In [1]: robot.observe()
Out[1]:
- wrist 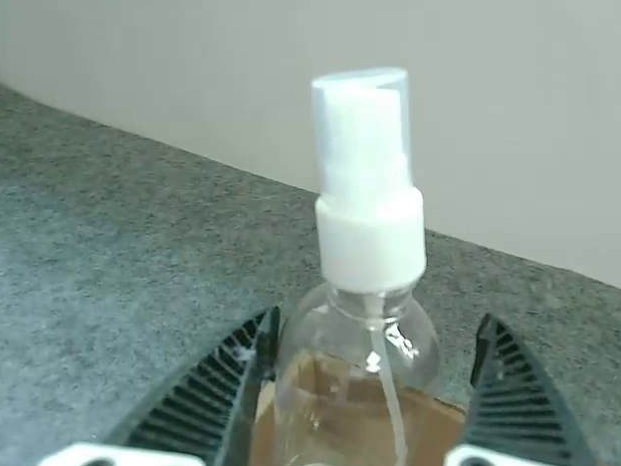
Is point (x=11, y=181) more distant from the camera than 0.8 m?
no

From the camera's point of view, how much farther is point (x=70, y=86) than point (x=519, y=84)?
Roughly 0.195 m farther from the camera.

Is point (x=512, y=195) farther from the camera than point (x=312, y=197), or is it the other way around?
Point (x=312, y=197) sits farther back.

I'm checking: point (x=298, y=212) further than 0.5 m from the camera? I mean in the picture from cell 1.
no

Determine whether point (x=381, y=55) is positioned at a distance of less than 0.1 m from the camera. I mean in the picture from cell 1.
no

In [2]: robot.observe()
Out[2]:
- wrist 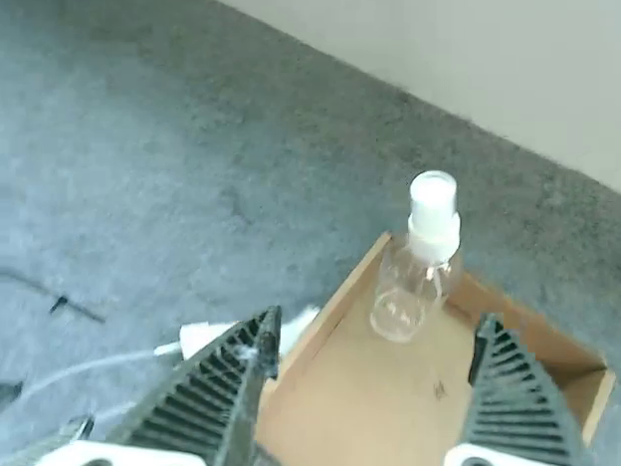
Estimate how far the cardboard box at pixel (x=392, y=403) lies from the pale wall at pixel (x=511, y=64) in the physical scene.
They're about 0.258 m apart.

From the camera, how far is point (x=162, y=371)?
Looks like 0.287 m.

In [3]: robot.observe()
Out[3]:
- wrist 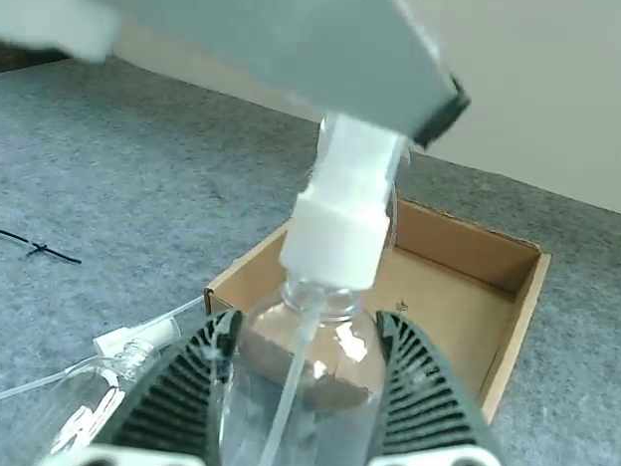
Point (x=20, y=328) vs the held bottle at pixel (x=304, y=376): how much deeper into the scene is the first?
0.168 m more distance.

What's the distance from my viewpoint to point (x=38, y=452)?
Approximately 0.211 m.

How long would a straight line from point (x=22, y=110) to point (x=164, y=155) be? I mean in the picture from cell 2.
Looks like 0.138 m.

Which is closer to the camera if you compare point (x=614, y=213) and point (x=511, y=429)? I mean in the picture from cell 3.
Looks like point (x=511, y=429).

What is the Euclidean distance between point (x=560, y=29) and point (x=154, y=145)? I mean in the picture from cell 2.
That's roughly 0.313 m.

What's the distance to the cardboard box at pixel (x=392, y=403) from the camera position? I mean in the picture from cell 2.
0.277 m.

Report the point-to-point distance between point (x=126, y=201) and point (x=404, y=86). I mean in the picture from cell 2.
It comes to 0.259 m.

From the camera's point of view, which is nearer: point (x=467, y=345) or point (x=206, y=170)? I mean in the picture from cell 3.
point (x=467, y=345)

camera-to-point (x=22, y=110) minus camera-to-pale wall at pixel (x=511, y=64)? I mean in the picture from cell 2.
Point (x=22, y=110) sits 0.064 m further back.

